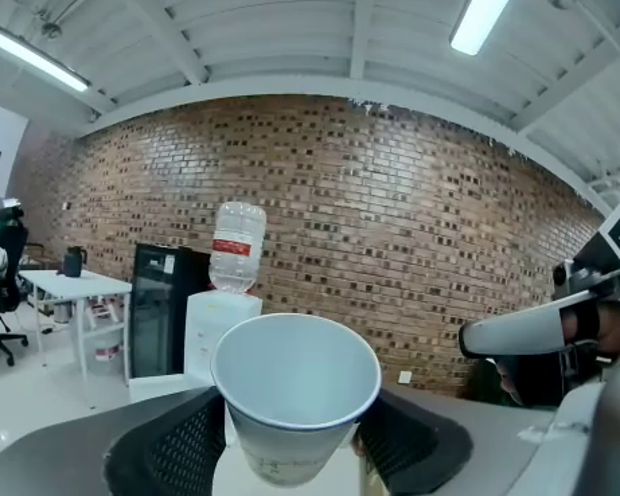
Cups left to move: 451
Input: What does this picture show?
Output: A gripper holds a paper cup in a room with a brick wall, a water dispenser, a small fridge and a table.
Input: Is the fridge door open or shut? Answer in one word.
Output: Shut
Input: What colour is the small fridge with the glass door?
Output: The small fridge is black.
Input: How far from the camera would you say the white cup at (296,390) is, in cm?
Output: 8.8 cm.
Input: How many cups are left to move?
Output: 451 cups
Input: camera to the spot at (370,194) distance pls
(in cm)
Output: 136.9 cm.
